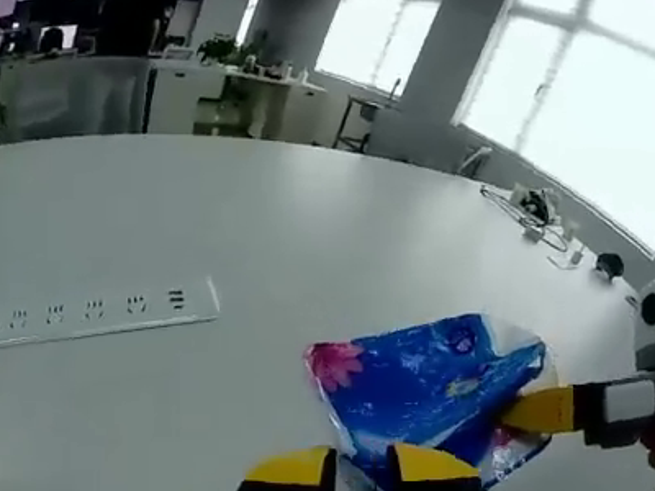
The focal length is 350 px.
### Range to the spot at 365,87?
320 cm

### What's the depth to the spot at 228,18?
446 cm

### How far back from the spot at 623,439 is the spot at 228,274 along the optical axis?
25 cm

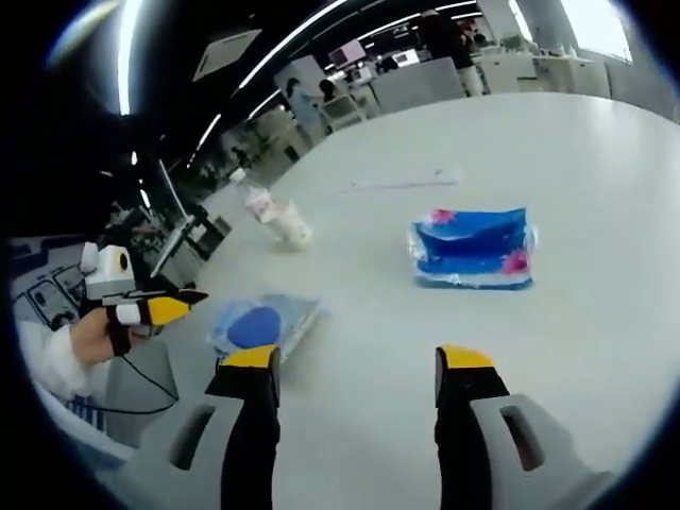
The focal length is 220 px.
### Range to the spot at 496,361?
14 cm

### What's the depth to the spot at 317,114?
316 cm

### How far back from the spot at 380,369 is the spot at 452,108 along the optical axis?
41 cm

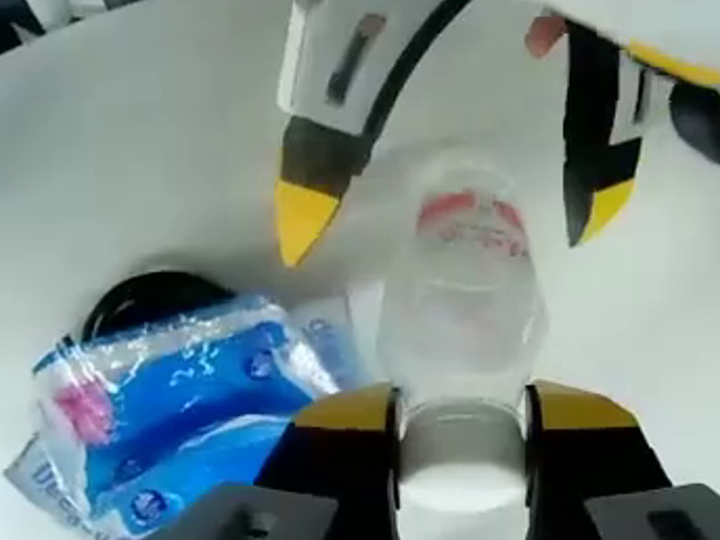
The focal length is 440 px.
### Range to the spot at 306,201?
14 cm

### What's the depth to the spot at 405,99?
24 cm

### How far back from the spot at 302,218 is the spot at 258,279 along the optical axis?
9 cm

